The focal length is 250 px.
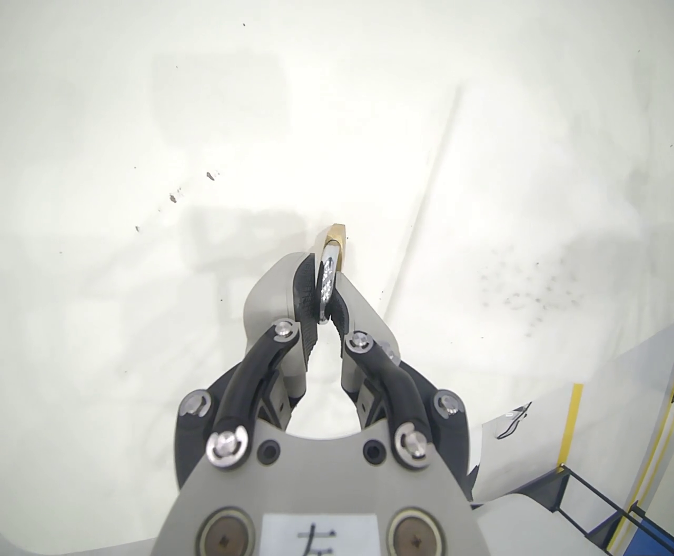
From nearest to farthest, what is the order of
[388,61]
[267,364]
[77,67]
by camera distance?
[267,364], [77,67], [388,61]

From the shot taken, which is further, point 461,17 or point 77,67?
point 461,17

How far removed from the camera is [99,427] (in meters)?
0.158

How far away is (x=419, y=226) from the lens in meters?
0.179

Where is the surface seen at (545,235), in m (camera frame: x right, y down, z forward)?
(0.187, -0.036, 0.208)

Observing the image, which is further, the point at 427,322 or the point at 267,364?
the point at 427,322

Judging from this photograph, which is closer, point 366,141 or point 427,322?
point 366,141

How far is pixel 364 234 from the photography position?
0.171 metres

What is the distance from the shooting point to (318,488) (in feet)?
0.174

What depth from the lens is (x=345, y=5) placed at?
0.136 meters

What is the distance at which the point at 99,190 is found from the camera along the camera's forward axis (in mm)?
128

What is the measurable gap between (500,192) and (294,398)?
8.05 inches

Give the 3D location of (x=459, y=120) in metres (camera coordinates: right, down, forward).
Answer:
(0.091, -0.109, 0.168)

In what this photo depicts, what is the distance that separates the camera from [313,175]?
15.4cm

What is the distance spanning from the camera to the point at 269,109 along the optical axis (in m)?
0.140

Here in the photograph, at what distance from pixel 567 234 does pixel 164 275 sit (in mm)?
324

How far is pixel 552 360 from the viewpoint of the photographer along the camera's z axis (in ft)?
0.829

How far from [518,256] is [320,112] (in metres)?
0.191

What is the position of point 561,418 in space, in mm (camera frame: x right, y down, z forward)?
(1417, 855, 1414)

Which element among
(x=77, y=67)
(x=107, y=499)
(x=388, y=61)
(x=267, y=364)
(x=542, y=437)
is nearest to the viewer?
(x=267, y=364)

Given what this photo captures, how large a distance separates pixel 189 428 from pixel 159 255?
111 millimetres

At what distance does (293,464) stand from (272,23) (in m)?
0.198

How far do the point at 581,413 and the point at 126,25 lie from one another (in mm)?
2409
